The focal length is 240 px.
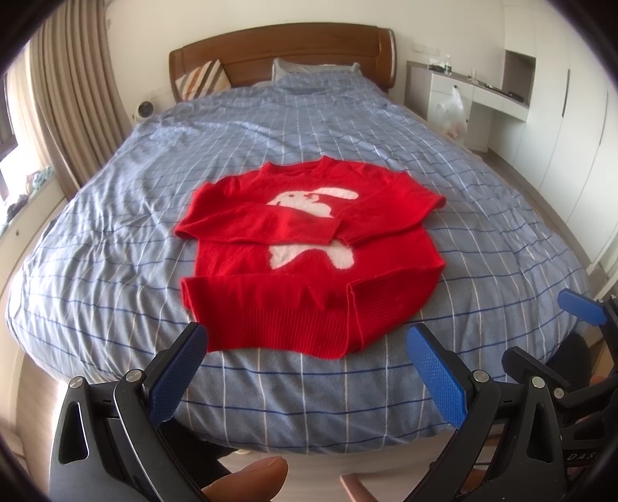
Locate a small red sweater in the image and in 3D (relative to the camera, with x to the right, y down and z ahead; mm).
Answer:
[270,294], at (-39, 42, 263)

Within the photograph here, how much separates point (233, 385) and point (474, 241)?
0.422 m

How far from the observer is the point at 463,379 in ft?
0.202

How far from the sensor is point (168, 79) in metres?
1.369

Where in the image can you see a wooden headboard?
(294,46)

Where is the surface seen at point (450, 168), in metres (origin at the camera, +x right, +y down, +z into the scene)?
(0.366, -0.224, 0.495)

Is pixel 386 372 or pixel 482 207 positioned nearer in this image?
pixel 386 372

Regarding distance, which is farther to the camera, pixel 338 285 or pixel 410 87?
pixel 410 87

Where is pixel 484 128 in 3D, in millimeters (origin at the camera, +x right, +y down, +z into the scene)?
(1930, -1380, 1748)

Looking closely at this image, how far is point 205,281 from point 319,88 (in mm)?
1414

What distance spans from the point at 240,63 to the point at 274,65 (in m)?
0.315

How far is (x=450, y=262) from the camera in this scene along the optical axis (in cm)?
30.4

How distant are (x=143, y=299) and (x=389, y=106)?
1187mm

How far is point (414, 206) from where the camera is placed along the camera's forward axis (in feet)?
1.187

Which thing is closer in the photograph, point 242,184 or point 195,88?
point 242,184

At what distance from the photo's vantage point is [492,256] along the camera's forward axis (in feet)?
1.020

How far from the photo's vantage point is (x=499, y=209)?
1.246ft

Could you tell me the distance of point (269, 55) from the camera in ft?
4.202

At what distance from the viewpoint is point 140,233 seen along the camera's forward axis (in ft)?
1.286
